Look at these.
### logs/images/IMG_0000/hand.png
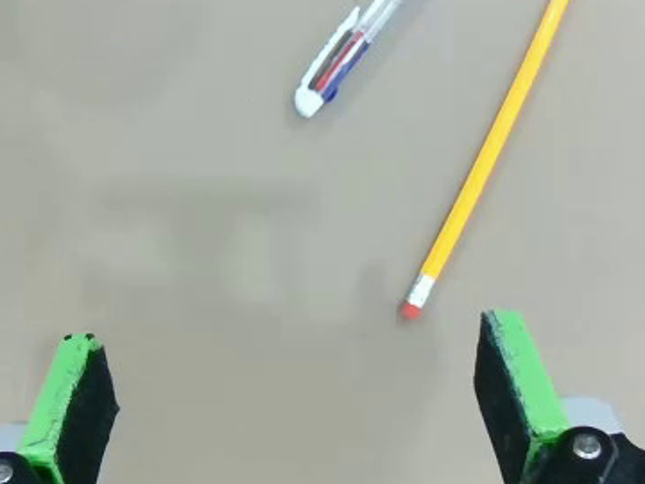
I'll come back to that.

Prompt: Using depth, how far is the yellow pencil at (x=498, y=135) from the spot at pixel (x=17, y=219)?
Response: around 19.6 centimetres

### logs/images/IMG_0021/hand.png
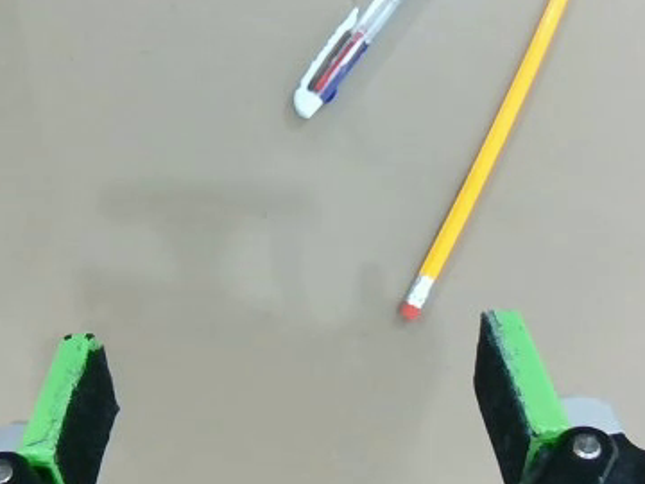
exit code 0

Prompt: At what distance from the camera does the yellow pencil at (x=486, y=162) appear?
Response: around 26.2 centimetres

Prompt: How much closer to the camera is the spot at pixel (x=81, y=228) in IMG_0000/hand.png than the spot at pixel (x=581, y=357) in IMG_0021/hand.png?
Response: 4.3 centimetres

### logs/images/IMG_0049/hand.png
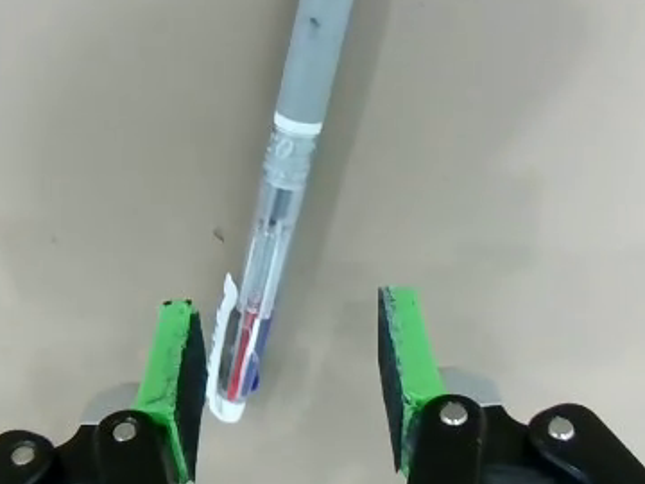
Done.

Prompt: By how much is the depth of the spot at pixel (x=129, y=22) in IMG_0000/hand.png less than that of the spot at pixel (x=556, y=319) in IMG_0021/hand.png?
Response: 3.7 centimetres

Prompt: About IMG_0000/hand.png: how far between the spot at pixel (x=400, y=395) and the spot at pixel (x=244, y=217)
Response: around 9.5 centimetres

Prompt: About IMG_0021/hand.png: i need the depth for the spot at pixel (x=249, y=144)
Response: around 24.8 centimetres

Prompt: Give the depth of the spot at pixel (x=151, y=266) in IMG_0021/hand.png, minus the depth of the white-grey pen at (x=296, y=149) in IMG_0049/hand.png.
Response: 9.6 centimetres

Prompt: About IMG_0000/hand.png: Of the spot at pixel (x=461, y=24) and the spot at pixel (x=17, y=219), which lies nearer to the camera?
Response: the spot at pixel (x=17, y=219)

